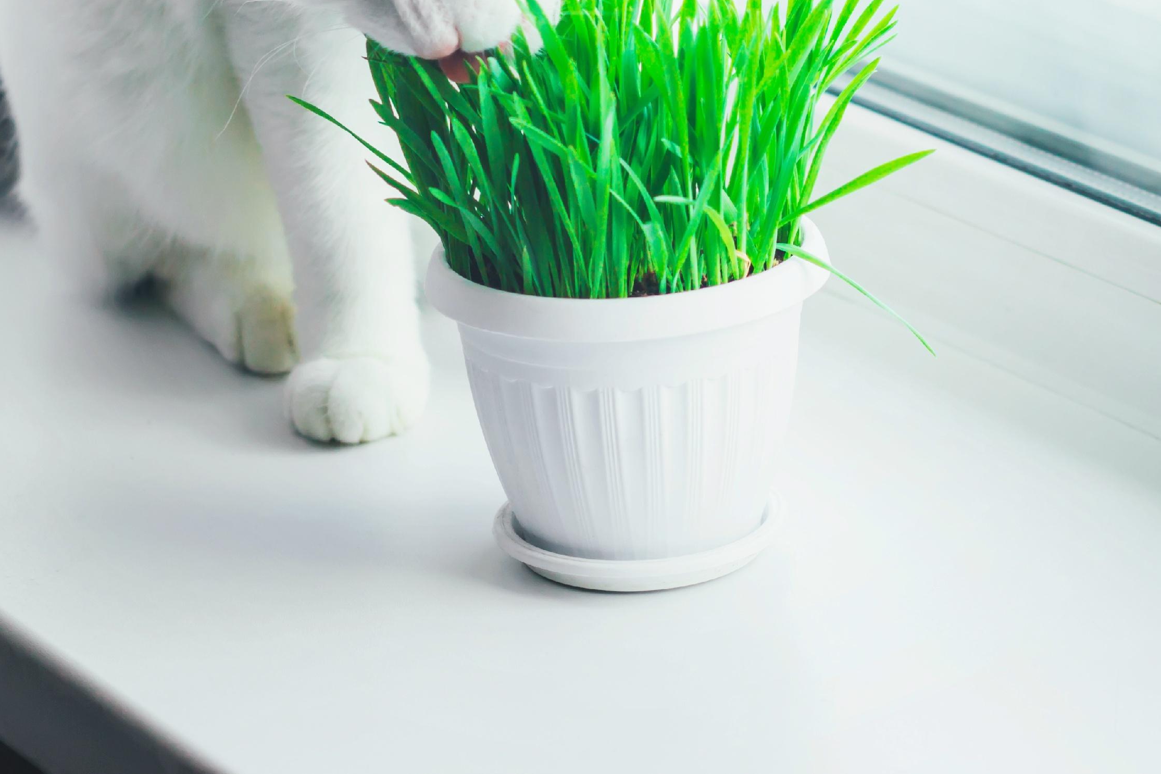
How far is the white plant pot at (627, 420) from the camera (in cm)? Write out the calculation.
Edge pixels: (426, 275), (828, 275)
Physical size ≈ 13.7 cm
Apparent size = 828 - 426 = 402 px
Focal length ≈ 4440 px
Distance from the camera = focal length · physical size / apparent size = 4440 · 13.7 / 402 = 151.3 cm
